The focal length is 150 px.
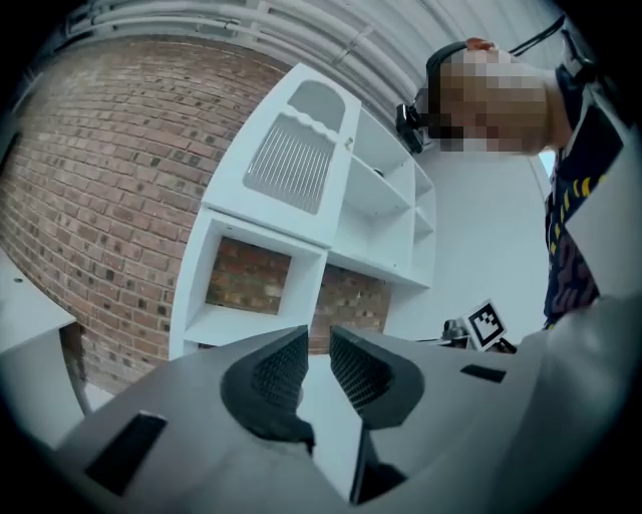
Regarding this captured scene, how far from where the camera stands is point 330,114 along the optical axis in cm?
39.3

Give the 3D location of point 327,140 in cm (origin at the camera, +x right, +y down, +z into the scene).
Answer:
(1.8, -33.7, 38.2)

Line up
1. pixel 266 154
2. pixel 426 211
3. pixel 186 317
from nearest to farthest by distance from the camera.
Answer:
pixel 186 317
pixel 266 154
pixel 426 211

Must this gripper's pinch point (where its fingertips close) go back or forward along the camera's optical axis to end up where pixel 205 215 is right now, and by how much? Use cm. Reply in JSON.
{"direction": "forward", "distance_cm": 13.7}

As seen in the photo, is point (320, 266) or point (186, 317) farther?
point (320, 266)

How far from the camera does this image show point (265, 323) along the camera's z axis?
16.78 inches

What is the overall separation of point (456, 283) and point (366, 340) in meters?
0.883

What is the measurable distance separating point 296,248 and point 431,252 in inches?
31.52

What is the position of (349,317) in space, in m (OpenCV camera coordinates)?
(0.166, 0.373, 0.846)

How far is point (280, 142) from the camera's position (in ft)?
1.044

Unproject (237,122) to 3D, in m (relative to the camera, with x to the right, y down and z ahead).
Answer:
(-0.398, -0.624, 0.526)

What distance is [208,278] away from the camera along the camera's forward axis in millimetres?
396

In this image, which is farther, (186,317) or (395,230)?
(395,230)

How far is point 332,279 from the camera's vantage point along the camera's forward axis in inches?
30.84

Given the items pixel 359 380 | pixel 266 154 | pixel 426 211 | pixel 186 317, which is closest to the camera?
pixel 359 380

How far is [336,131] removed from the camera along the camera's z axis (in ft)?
1.304

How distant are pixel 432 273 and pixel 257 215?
90.9cm

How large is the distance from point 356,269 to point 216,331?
566 mm

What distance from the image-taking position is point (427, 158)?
122.6cm

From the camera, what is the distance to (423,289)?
760 millimetres

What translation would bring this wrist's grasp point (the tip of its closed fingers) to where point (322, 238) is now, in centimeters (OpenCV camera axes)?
(-0.5, -9.2, 24.7)

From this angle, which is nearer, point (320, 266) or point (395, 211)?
point (320, 266)

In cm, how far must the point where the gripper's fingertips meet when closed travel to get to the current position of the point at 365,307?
89.8

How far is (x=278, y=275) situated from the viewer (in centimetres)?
63.6

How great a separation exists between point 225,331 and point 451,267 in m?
1.012

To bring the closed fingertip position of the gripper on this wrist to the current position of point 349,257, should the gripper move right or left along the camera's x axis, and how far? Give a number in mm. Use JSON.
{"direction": "right", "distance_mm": 72}

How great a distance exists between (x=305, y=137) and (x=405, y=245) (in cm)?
57.3
